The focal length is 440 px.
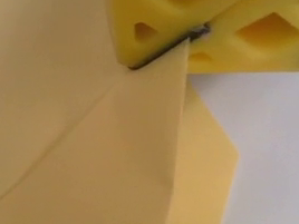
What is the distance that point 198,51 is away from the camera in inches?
3.61

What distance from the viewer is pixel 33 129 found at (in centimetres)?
14.5

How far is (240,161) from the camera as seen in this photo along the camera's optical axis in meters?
0.150

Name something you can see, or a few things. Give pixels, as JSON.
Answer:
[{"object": "paper", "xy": [71, 164]}]

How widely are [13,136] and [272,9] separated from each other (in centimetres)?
9.8

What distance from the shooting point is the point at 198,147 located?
0.501 feet

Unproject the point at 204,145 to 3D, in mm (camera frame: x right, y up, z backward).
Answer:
(19, -12, -153)

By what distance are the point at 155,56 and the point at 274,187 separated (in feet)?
0.240

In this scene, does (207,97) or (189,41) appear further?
(207,97)

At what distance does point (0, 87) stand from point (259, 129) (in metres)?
0.094

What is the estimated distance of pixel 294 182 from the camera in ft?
0.482

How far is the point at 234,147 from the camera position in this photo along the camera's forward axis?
0.153m

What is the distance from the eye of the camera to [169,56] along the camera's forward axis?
0.092 meters

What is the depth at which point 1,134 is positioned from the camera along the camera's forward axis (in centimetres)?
14.8

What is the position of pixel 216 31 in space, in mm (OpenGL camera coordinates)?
(12, 15, -86)
